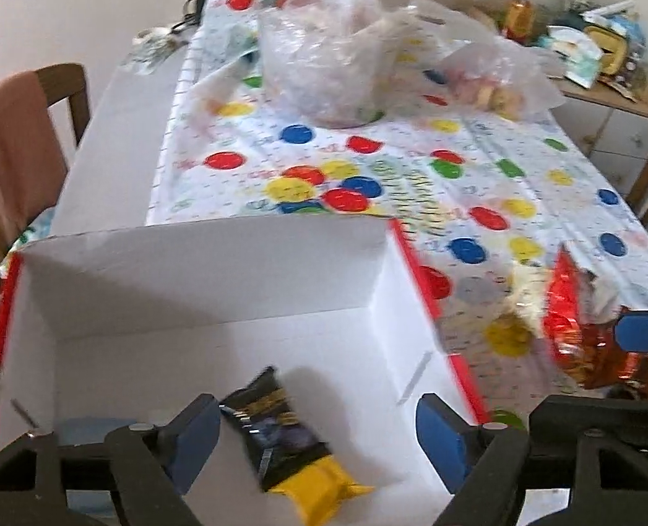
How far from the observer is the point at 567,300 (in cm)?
35.3

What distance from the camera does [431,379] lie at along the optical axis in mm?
293

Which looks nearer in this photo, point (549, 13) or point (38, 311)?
point (38, 311)

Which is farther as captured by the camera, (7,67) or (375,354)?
(7,67)

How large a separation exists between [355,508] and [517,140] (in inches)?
24.84

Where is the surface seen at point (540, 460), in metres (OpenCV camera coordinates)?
(0.045, 0.040, 0.083)

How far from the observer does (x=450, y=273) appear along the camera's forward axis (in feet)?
1.518

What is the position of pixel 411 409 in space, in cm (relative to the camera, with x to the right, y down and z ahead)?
(6.6, 10.9, 33.1)

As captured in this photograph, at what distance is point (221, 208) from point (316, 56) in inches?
9.46

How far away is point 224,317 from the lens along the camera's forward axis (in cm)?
37.6

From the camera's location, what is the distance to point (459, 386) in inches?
10.06

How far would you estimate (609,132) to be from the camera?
0.995 metres

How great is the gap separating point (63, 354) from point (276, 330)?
0.183 metres

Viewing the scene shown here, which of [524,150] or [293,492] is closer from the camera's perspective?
[293,492]

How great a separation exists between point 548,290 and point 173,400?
32.9 cm

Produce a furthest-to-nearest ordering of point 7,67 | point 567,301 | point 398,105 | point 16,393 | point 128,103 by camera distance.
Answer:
point 7,67 > point 398,105 > point 128,103 > point 567,301 > point 16,393

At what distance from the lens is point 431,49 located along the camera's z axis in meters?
0.850

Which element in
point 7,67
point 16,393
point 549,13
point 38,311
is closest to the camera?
point 16,393

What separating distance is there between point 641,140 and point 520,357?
1025 mm

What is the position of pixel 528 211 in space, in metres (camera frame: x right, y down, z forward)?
(0.266, -0.070, 0.562)

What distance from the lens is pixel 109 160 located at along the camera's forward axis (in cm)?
52.7

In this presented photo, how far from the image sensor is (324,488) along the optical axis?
0.903ft

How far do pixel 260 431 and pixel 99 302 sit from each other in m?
0.158
